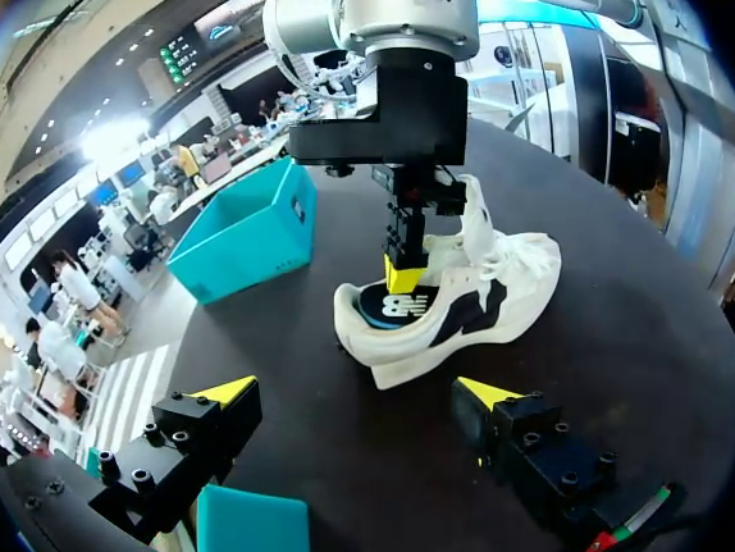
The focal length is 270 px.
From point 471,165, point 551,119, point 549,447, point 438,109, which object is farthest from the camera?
point 551,119

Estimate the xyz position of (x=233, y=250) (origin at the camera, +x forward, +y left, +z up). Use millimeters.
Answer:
(469, 254, 49)

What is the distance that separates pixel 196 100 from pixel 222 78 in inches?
32.11

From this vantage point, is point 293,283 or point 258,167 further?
point 258,167

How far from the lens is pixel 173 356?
68.88 inches

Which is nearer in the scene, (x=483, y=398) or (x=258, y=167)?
(x=483, y=398)

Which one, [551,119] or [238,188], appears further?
[551,119]

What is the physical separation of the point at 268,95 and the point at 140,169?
3422 millimetres

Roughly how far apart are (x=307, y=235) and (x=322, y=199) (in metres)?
0.21

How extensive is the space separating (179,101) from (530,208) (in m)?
7.57

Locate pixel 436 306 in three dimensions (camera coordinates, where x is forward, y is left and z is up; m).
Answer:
(0.239, -0.062, -0.028)

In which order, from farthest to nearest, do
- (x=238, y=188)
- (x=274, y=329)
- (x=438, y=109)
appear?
(x=238, y=188), (x=274, y=329), (x=438, y=109)

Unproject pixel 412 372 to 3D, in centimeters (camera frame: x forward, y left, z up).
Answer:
(27.7, -5.0, -10.3)

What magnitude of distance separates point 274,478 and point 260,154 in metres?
2.48

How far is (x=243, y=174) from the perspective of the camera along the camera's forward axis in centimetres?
186.6

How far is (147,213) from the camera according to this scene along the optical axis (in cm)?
411.5

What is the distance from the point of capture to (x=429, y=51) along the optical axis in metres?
0.12

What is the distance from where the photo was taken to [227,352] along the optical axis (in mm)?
415

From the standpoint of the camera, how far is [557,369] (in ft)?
0.74

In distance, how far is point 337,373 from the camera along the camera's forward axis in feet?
1.06

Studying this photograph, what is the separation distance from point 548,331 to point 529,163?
45.4 cm

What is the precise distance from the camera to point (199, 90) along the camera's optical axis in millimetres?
4457

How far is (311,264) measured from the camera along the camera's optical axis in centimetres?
51.3
